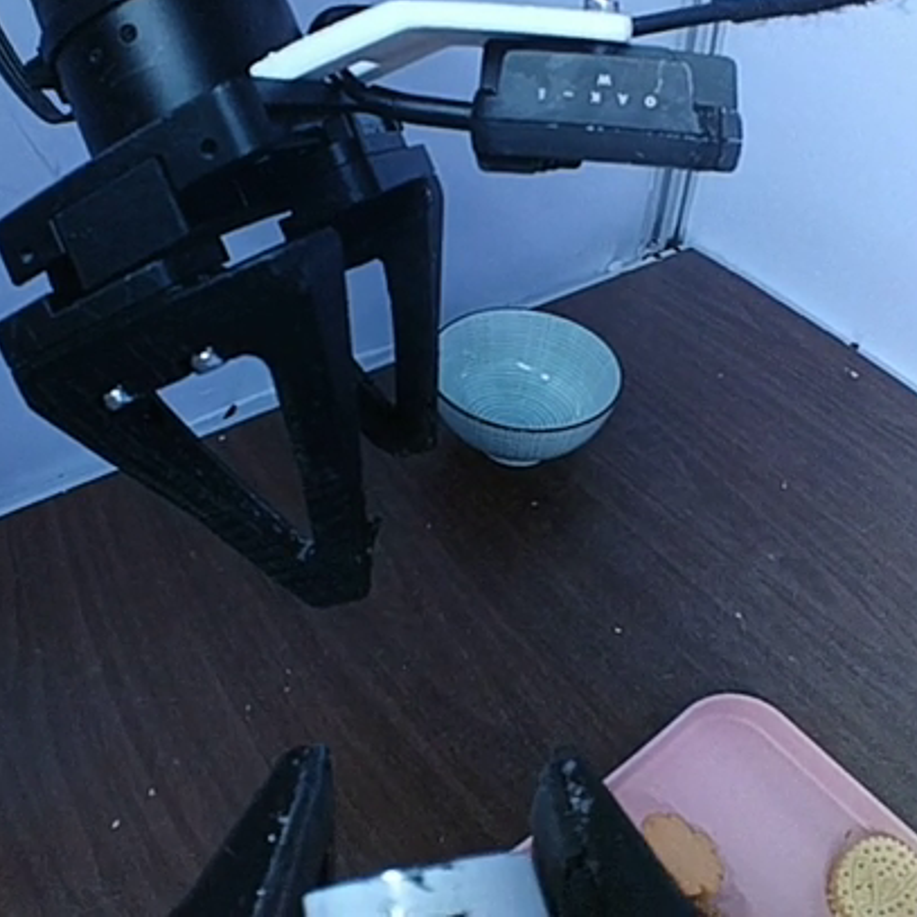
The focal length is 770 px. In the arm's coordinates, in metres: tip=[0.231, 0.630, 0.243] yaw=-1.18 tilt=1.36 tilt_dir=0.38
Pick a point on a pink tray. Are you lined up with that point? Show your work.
Pink tray: at (733, 769)
Going straight down, the gripper lands: below the picture
Error right in the picture ≈ 0.141 m
Error up in the picture ≈ 0.089 m
Picture right, in the arm's axes = (cos(yaw), sin(yaw)) = (cos(-1.18), sin(-1.18)) = (0.381, -0.925)
Picture up, in the arm's axes = (-sin(yaw), cos(yaw)) = (0.925, 0.381)
Move = error right * picture right + error up * picture up = 0.141 * (0.381, -0.925) + 0.089 * (0.925, 0.381) = (0.136, -0.097) m
Target = tip + move = (0.231, 0.630) + (0.136, -0.097) = (0.367, 0.533) m
Distance to move = sqrt(0.136^2 + (-0.097)^2) = 0.167 m
Lined up (within 0.02 m)? 0.167 >= 0.02, so no
